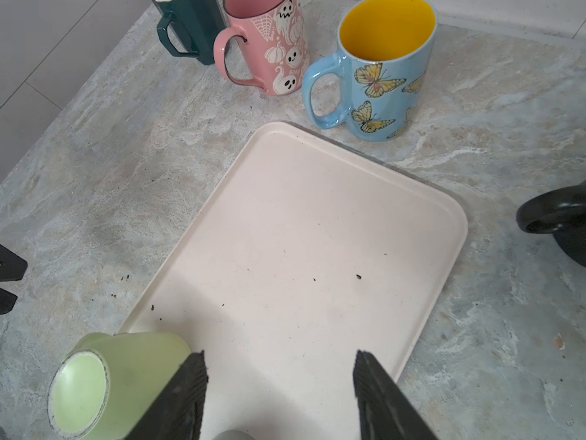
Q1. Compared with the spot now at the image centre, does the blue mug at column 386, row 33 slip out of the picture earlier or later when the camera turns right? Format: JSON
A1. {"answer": "later"}

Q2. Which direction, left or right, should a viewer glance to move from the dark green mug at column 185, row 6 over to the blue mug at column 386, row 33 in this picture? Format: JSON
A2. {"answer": "right"}

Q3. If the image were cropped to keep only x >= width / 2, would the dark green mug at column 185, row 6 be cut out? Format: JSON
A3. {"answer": "yes"}

